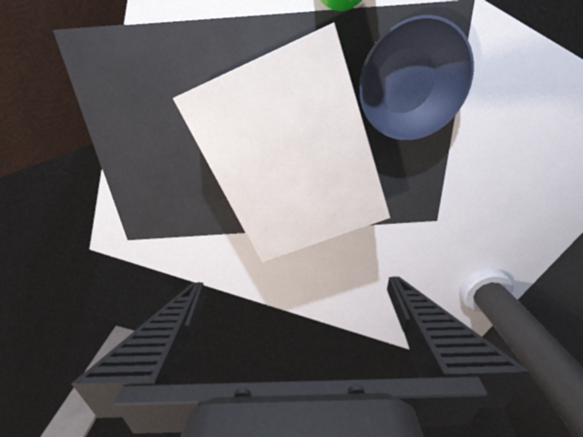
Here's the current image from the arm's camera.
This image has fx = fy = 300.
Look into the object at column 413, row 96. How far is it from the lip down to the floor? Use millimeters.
38 mm

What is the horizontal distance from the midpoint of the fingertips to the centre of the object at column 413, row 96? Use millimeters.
178 mm

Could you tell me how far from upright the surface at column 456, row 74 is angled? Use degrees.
37°

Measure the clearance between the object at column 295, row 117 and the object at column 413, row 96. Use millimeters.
14 mm

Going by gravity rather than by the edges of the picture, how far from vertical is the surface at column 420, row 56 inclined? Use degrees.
89°

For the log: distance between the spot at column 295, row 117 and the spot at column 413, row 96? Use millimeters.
190 mm

